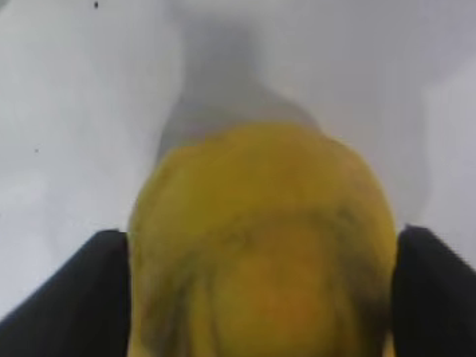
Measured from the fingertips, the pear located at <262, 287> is 19 mm away.
